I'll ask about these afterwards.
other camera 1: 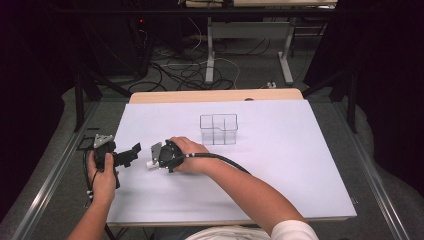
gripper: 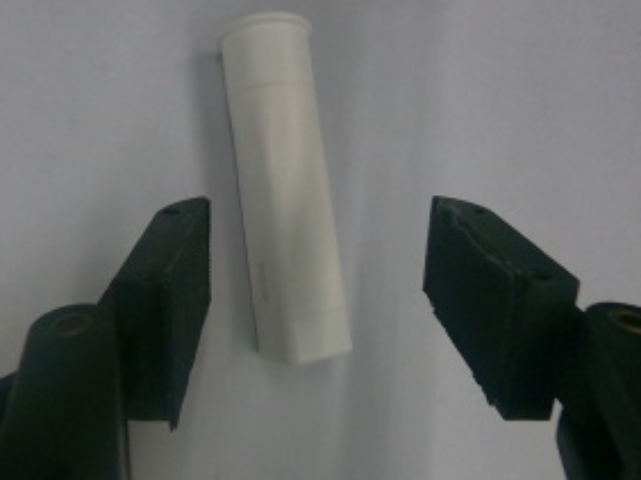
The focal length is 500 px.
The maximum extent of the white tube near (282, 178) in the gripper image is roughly 9 centimeters.
